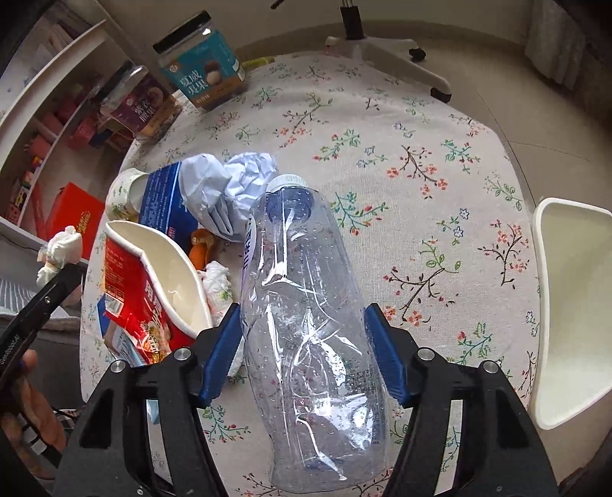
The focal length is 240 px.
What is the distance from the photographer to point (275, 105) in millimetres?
260

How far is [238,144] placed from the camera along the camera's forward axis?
0.259 meters

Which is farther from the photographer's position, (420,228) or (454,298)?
(420,228)

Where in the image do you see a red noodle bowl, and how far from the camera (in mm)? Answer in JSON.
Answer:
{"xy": [153, 283], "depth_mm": 136}

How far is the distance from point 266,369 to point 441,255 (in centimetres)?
14.6

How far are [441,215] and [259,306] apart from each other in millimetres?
155

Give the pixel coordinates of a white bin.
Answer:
(566, 306)

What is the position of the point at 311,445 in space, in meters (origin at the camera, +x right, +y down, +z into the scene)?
(0.002, 0.073, 0.065)

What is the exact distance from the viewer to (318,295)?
10.3cm

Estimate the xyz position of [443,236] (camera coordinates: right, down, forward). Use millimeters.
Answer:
(107, -10, 162)

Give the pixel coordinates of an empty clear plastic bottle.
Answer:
(306, 314)

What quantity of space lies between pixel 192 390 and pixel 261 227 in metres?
0.087

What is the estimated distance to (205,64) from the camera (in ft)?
0.758

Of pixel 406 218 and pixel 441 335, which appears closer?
pixel 441 335

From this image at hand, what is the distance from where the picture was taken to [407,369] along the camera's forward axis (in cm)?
6.8

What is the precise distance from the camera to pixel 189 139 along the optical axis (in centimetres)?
29.6

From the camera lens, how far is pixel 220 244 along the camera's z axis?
219 millimetres

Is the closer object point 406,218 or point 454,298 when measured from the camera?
point 454,298

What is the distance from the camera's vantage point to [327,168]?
0.212 meters

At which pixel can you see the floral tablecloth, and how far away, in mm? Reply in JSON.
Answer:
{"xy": [421, 126], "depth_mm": 199}

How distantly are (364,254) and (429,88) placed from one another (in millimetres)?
677
